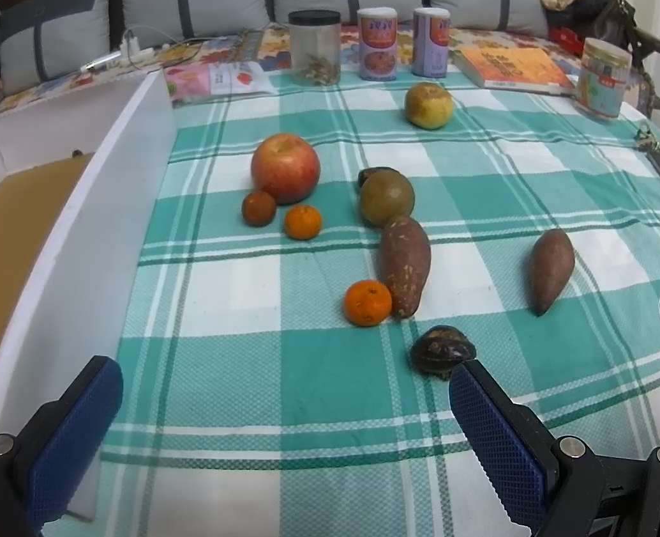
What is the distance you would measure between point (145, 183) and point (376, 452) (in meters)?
0.316

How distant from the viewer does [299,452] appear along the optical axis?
0.696 feet

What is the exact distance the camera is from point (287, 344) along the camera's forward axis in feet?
0.868

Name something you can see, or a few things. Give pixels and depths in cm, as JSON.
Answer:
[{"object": "white box", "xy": [79, 234], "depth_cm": 21.6}, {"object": "dark wrinkled fruit", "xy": [443, 350], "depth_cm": 22.9}, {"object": "greenish-brown round fruit", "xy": [387, 197], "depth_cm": 31.5}, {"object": "red apple", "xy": [285, 167], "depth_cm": 34.2}, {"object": "brighter small orange", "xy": [302, 222], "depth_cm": 32.4}]

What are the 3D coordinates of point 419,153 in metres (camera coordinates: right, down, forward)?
(0.104, -0.130, 0.433)

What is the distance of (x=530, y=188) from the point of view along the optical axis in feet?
1.259

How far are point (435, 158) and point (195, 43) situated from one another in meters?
1.102

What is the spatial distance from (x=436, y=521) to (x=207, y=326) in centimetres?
20.3

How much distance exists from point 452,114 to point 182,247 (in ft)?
1.311

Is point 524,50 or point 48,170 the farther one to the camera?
point 524,50

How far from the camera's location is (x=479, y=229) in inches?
13.44

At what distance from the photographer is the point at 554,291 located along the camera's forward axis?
10.42 inches

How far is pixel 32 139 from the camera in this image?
0.431m

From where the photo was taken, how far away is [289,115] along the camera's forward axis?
50.7cm

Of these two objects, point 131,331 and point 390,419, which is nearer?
point 390,419

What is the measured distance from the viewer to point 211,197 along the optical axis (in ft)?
1.259

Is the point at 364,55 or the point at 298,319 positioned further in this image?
the point at 364,55

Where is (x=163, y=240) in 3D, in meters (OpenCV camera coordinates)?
(-0.153, -0.026, 0.341)
